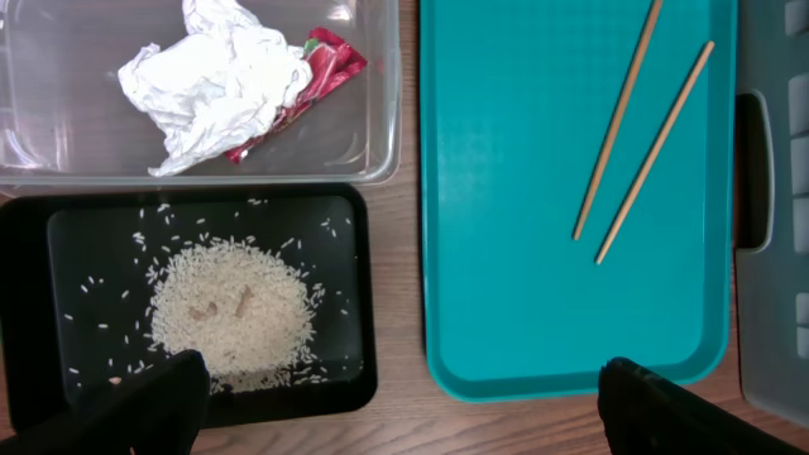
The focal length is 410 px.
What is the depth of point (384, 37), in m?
0.353
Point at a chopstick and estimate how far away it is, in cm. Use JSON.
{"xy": [709, 44], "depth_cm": 39.1}
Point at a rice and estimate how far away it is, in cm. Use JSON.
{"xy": [250, 335], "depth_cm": 35.4}
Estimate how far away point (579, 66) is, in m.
0.380
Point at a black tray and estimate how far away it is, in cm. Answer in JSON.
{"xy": [66, 233], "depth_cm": 33.1}
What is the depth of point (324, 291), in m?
0.361
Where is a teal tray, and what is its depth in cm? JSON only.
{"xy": [535, 314], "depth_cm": 38.9}
